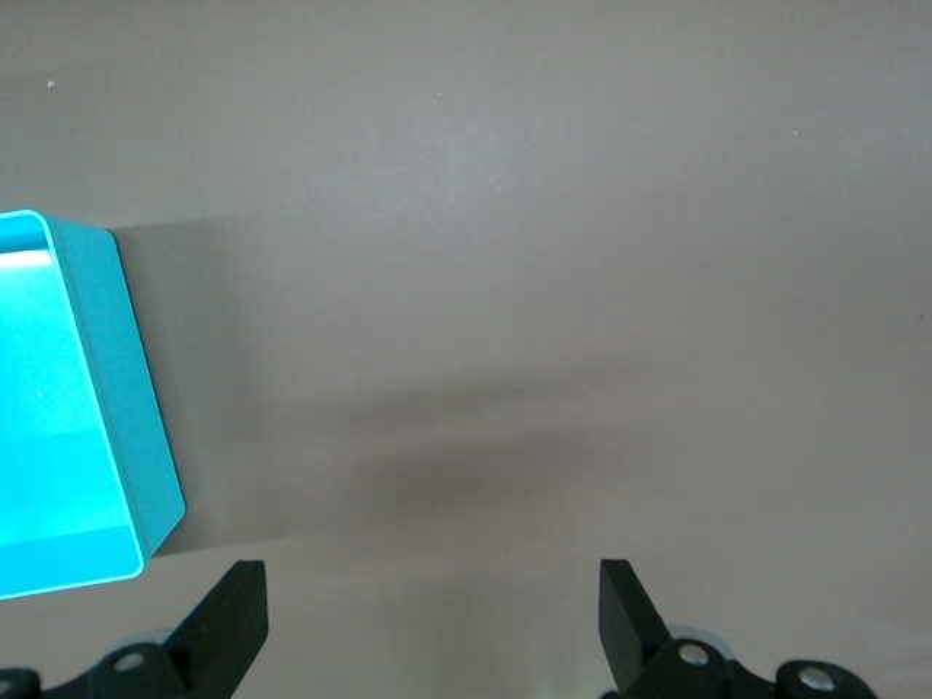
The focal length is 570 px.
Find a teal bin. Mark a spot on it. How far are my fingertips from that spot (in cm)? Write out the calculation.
Where the fingertips would meet: at (435, 569), depth ≈ 16.4 cm
Teal bin: at (92, 501), depth ≈ 58.8 cm
Ahead = object depth - fingertip depth = 58.8 - 16.4 = 42.4 cm
Right of the fingertips ≈ -38.7 cm
Down from the fingertips ≈ 9.1 cm
Distance = √(ahead² + right² + down²) = √(42.4² + (-38.7)² + 9.1²) = 58.1 cm
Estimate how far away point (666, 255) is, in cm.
55.3
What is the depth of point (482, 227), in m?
0.544
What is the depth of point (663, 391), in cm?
57.9
